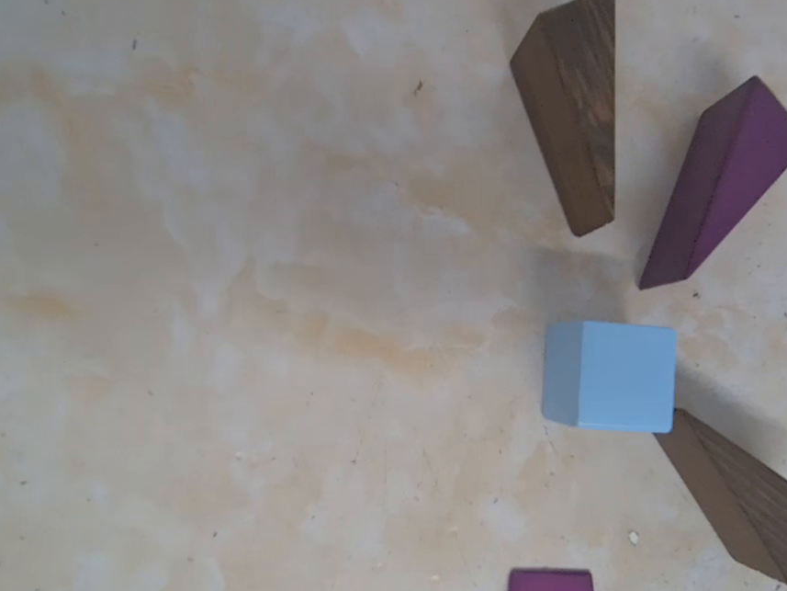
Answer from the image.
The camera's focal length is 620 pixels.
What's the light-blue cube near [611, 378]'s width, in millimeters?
38 millimeters
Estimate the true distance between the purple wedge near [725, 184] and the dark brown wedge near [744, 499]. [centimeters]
8.9 centimeters
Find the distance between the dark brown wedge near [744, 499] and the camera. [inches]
7.3 inches
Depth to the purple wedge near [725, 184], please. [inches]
7.3 inches
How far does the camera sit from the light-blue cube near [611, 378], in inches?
7.0 inches
